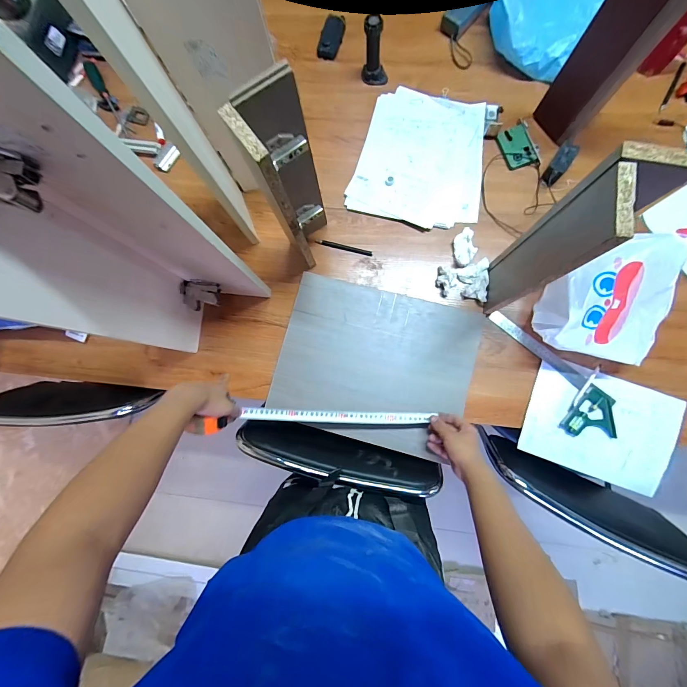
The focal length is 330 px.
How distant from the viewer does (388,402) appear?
0.716 m

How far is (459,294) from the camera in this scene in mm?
734

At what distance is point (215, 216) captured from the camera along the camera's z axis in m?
0.808

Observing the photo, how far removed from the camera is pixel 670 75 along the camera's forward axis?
730 millimetres

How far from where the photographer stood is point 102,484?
34.7cm

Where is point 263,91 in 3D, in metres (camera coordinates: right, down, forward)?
(-0.096, -0.305, 0.402)

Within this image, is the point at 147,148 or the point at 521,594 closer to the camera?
the point at 521,594

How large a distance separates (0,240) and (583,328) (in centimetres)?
83.0

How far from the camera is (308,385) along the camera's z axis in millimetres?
729

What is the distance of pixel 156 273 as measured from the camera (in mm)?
613

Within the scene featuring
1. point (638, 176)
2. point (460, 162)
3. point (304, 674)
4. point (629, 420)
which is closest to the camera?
point (304, 674)

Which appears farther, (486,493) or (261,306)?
(261,306)

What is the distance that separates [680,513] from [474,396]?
4.438 ft

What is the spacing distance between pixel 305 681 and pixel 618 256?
714mm

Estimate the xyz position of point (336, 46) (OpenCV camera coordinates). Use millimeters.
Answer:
(-16, -724, 812)

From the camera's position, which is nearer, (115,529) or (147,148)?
(115,529)

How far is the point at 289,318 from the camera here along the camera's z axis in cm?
74.3

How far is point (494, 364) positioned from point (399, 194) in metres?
0.437

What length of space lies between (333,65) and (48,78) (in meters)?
0.792

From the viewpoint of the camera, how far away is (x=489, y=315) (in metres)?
0.734

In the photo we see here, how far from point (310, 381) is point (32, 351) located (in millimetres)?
639

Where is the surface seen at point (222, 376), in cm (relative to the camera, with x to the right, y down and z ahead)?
(-27.4, 7.5, 74.5)

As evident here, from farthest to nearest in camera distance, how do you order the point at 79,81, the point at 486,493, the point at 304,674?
1. the point at 79,81
2. the point at 486,493
3. the point at 304,674
